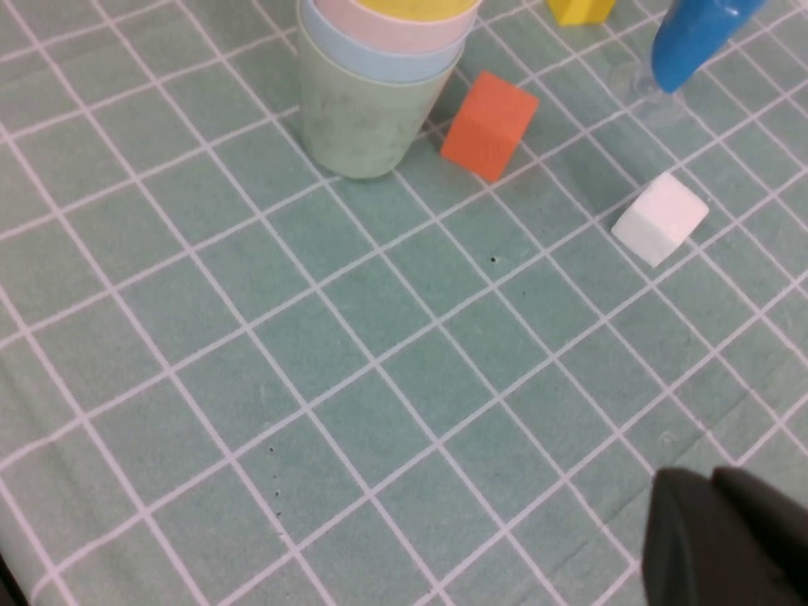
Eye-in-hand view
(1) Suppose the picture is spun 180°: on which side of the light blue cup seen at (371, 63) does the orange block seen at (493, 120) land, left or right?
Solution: left
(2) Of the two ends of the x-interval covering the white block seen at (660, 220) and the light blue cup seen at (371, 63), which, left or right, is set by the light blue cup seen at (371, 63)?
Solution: left
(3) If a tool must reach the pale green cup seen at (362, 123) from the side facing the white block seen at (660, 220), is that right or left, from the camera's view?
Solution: right
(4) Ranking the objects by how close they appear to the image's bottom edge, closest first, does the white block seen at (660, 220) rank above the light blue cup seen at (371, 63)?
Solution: yes
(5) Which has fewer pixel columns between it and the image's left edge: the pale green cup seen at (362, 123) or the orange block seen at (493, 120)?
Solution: the pale green cup
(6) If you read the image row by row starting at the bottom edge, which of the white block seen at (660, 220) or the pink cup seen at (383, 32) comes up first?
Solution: the white block
